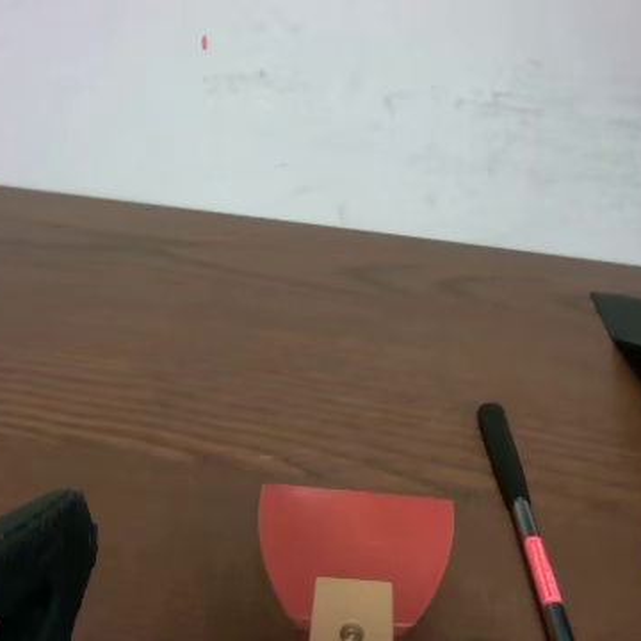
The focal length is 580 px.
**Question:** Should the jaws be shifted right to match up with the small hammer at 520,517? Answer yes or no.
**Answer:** Yes

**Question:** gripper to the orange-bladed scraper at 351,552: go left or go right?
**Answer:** Left!

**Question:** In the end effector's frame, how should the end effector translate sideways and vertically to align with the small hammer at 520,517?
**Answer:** Move the gripper 75mm right and 152mm down.

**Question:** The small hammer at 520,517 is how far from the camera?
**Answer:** Maybe 301mm.

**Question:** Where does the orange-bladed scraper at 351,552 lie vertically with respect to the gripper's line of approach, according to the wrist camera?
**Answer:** Move 141mm down.

